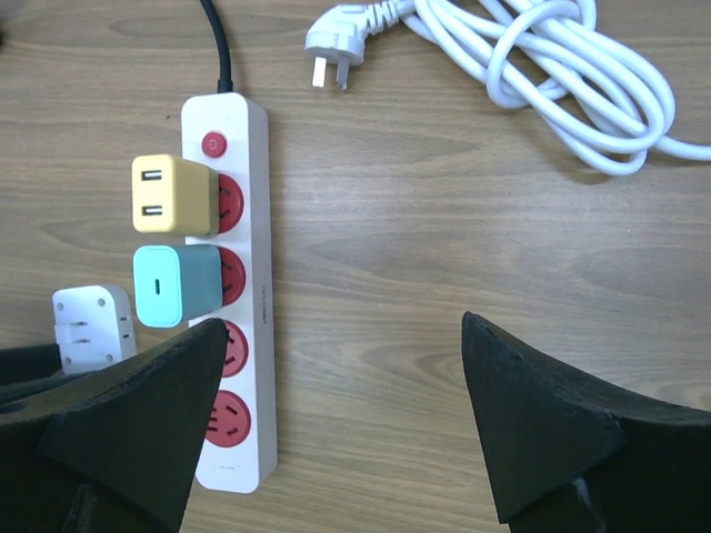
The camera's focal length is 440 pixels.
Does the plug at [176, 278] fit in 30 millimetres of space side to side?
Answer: no
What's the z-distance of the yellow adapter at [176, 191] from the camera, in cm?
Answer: Approximately 22.2 centimetres.
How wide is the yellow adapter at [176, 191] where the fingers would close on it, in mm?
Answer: The yellow adapter at [176, 191]: about 47 millimetres.
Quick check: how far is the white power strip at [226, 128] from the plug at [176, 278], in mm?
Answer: 99 millimetres
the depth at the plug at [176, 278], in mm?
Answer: Looks like 223 millimetres.
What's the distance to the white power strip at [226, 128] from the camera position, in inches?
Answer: Somewhere near 10.3 inches.
